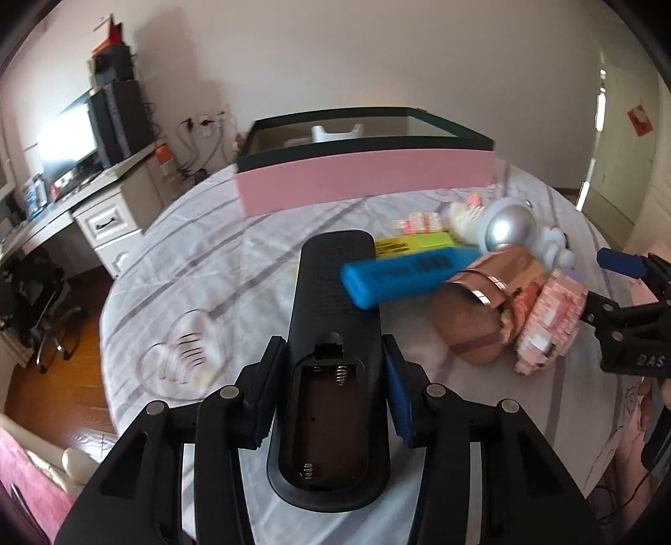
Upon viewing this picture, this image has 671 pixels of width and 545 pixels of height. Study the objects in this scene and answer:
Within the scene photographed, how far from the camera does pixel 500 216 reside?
0.12 m

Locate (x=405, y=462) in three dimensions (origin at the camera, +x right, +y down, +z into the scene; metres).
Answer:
(0.030, 0.073, 0.079)

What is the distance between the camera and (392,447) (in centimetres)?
8.5

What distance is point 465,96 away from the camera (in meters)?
1.14

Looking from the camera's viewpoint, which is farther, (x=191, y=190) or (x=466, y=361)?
(x=191, y=190)

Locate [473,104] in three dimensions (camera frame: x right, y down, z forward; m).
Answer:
(0.905, -1.082, 1.169)

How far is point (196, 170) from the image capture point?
3.803 feet

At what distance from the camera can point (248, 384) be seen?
0.255 feet

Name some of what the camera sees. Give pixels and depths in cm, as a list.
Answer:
- remote (331, 336): 10.4 cm

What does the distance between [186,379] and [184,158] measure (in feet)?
4.53

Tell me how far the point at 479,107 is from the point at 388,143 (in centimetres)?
164.2

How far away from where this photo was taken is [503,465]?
4.1cm

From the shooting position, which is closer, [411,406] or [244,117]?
[411,406]

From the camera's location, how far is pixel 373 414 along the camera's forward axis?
8.0 centimetres

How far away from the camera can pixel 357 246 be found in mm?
142

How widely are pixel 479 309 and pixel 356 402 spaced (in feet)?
0.20

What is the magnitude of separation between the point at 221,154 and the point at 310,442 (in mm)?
1393

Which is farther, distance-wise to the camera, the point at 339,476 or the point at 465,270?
the point at 465,270
